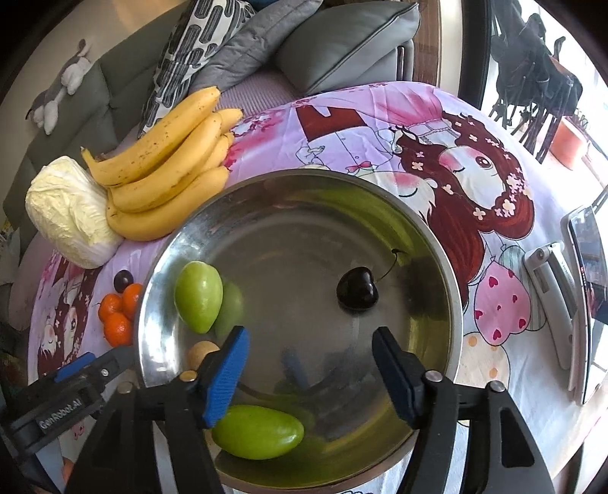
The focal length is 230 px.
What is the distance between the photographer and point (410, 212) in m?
0.143

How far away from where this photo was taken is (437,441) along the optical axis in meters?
0.042

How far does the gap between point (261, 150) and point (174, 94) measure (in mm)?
368

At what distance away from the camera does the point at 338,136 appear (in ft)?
0.814

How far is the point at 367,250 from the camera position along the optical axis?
172 mm

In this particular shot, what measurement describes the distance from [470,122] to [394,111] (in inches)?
4.39

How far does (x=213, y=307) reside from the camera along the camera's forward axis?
15.7 centimetres

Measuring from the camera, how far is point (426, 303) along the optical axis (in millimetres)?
134

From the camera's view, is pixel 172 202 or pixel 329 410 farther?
pixel 172 202

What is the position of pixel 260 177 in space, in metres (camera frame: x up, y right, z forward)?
(0.078, -0.041, 0.187)

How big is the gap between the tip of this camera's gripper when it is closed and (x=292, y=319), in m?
0.037

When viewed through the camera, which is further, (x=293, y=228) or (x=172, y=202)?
(x=172, y=202)

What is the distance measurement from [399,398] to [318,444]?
86mm

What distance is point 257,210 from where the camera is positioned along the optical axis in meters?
0.199

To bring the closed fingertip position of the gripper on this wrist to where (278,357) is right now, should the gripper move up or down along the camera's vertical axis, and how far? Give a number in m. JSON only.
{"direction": "down", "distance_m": 0.026}

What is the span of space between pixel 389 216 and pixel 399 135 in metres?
0.148

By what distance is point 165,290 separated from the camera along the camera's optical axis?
176 millimetres

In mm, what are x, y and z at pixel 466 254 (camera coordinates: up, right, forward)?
(10, 123, 151)

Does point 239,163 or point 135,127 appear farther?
point 135,127

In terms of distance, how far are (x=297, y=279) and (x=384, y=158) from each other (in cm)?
15.4

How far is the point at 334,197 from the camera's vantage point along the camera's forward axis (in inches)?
7.05

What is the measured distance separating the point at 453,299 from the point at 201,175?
0.266 meters

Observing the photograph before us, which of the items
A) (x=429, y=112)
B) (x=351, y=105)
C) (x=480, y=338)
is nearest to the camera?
(x=480, y=338)

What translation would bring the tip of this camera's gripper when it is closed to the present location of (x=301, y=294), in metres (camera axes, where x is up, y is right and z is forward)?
(0.017, -0.006, 0.042)

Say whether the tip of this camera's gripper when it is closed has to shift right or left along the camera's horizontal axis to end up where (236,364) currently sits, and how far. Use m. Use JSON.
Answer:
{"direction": "left", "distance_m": 0.032}

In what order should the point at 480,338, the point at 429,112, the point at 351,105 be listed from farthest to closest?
the point at 351,105 > the point at 429,112 > the point at 480,338

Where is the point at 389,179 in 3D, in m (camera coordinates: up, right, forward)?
(0.082, 0.075, 0.195)
